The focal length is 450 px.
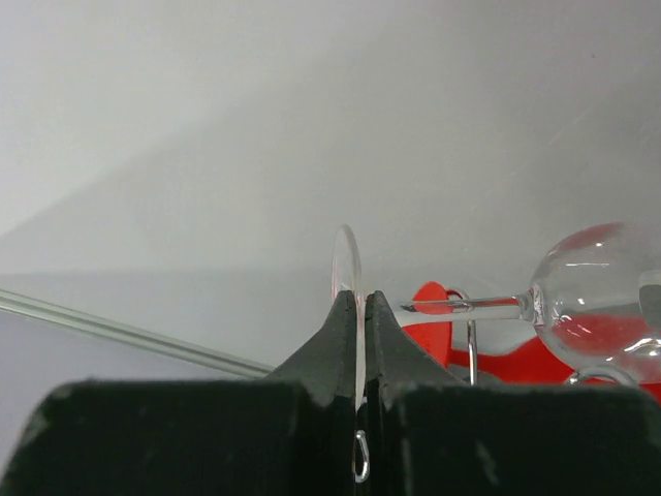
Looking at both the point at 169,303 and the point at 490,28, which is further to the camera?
the point at 169,303

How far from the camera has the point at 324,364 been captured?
86mm

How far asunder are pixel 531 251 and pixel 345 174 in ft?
0.775

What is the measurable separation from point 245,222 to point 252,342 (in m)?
0.385

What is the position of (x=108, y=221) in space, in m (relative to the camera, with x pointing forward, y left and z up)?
(0.627, 0.297, 0.036)

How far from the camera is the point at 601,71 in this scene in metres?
0.315

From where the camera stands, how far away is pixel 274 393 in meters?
0.035

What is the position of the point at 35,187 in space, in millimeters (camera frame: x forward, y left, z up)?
(593, 370, 76)

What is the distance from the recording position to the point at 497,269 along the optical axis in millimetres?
544

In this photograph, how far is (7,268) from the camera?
0.796 metres

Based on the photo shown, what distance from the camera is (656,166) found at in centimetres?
37.1

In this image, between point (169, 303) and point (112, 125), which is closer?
point (112, 125)

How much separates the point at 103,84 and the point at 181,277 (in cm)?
35.0

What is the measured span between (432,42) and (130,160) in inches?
14.00

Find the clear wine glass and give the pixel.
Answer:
(660, 300)

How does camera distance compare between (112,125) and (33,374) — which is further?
(33,374)

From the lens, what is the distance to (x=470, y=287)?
1.941ft

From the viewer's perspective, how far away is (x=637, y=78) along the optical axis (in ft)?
1.025
